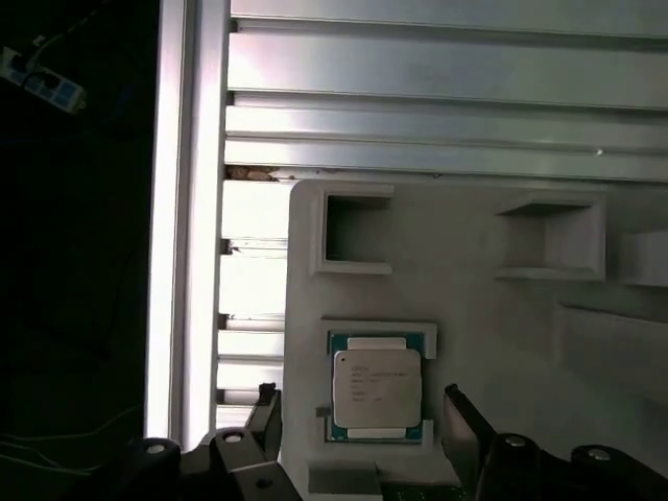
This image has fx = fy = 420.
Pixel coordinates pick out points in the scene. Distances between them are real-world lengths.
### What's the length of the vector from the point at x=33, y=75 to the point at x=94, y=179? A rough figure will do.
30 cm

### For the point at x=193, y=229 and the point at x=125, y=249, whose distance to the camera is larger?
The point at x=125, y=249

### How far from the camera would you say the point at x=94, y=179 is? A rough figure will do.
102 cm

